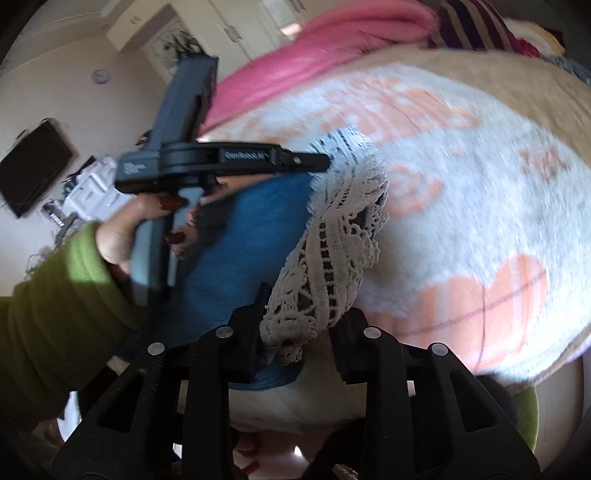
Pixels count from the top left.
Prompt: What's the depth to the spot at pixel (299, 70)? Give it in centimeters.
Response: 69.4 cm

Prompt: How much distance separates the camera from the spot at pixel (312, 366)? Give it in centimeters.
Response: 11.4 cm

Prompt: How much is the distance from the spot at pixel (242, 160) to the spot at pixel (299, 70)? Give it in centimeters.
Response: 81.4 cm

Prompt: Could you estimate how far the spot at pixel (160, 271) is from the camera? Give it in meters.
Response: 0.156 m

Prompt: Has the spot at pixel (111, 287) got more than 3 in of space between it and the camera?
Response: Yes

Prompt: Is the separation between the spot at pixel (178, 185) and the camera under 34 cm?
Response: Yes

